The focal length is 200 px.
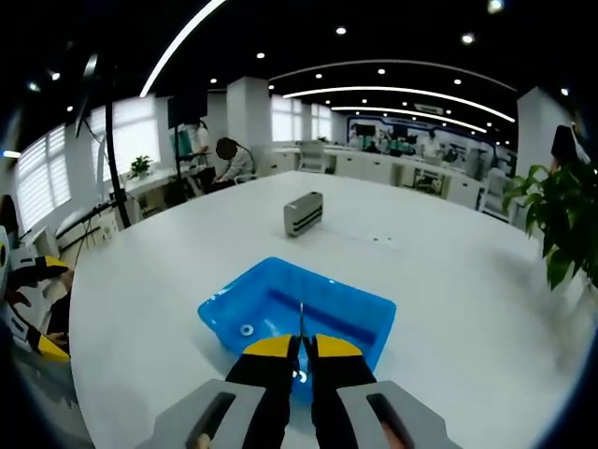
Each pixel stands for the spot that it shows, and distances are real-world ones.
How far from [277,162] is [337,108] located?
3.663 m

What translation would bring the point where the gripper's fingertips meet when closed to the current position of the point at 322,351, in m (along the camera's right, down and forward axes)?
(0.006, -0.008, -0.042)

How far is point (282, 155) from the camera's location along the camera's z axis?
10.266ft

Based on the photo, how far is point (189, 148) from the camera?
141.2cm

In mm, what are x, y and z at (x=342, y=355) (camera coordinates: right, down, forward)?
(19, 54, 79)

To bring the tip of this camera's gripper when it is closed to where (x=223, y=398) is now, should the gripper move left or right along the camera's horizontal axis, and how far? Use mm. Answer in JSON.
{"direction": "left", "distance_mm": 29}

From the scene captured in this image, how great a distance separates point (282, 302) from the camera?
25.0cm

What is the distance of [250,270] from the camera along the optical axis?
0.232 metres

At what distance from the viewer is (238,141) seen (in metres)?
3.756

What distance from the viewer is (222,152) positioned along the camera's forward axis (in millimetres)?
1880

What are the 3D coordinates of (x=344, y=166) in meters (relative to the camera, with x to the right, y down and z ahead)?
(0.592, -0.998, 2.561)

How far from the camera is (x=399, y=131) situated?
14.169 ft

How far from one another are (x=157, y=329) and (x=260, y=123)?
14.797 ft

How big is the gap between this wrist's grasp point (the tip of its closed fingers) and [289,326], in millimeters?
102

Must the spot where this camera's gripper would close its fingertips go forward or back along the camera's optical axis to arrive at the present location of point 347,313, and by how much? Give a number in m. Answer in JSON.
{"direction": "forward", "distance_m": 0.083}

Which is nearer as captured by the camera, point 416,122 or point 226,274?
point 226,274

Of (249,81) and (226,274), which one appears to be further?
(249,81)

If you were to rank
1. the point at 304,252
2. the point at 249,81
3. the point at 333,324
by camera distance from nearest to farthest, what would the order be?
1. the point at 333,324
2. the point at 304,252
3. the point at 249,81

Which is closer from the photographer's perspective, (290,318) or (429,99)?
(290,318)

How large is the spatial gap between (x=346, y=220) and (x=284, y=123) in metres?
5.622

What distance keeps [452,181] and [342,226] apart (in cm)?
225.5

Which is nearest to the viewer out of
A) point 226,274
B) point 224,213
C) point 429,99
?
point 226,274

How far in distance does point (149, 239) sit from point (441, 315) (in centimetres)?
63.7

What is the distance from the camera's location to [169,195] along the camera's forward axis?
7.007 feet

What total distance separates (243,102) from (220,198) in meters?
3.784

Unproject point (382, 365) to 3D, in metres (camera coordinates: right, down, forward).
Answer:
(0.085, 0.132, 0.165)

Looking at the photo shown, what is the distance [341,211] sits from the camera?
1.766 ft
